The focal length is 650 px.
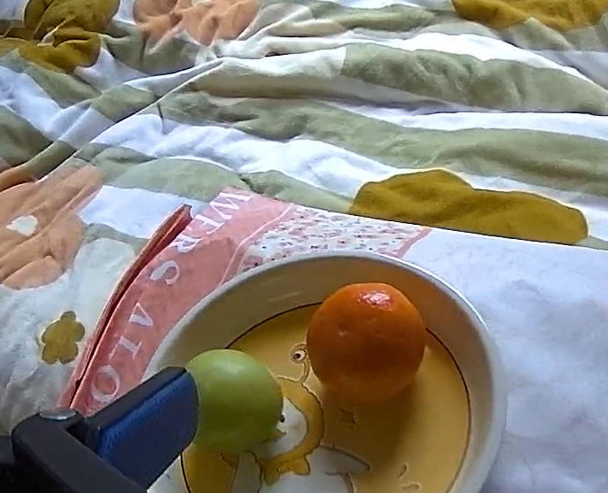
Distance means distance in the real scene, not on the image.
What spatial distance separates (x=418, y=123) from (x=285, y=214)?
13.68 inches

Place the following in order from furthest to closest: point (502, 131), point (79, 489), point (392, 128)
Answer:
point (392, 128), point (502, 131), point (79, 489)

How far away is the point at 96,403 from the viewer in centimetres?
40.2

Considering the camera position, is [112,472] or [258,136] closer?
[112,472]

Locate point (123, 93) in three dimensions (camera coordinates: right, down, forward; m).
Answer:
(-0.295, -0.241, 1.020)

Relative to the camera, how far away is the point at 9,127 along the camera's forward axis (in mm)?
957

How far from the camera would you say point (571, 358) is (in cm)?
33.7

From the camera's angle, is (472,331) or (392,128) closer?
(472,331)

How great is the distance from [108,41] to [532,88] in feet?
2.310

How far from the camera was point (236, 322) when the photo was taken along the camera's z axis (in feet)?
1.313

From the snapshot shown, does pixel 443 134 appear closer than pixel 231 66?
Yes

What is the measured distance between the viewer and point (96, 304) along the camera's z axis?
0.753 meters

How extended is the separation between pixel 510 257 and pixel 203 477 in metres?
0.230

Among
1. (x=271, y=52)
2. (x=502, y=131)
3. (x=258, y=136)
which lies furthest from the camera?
(x=271, y=52)

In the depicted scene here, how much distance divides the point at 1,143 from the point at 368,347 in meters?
0.835

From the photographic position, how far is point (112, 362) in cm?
41.9

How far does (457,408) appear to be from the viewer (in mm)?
330

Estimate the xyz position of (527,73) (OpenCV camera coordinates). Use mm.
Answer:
(275, -215, 769)

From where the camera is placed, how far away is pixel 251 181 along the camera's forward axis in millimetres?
818

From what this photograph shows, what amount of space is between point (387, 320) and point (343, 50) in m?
0.640

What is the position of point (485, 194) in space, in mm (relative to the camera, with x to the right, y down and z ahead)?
(189, -55, 674)

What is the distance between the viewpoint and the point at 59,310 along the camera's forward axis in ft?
2.516

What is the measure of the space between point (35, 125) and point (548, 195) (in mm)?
764
